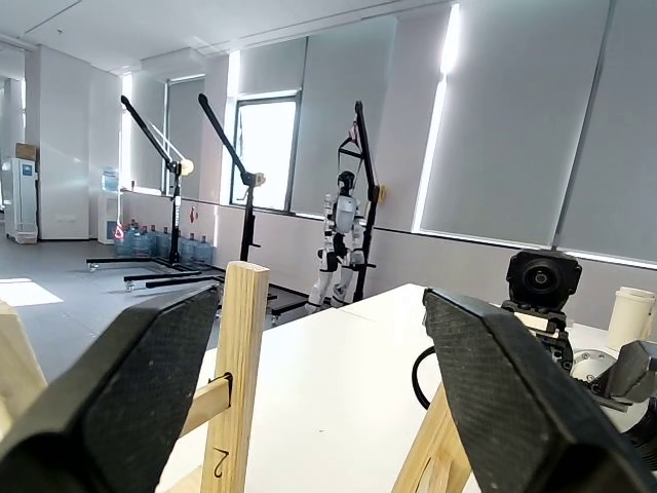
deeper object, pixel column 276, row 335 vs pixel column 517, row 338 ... Pixel column 276, row 335.
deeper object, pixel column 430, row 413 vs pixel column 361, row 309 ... Pixel column 361, row 309.
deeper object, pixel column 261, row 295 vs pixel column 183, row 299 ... Pixel column 261, row 295.
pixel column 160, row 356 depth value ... 67 millimeters.
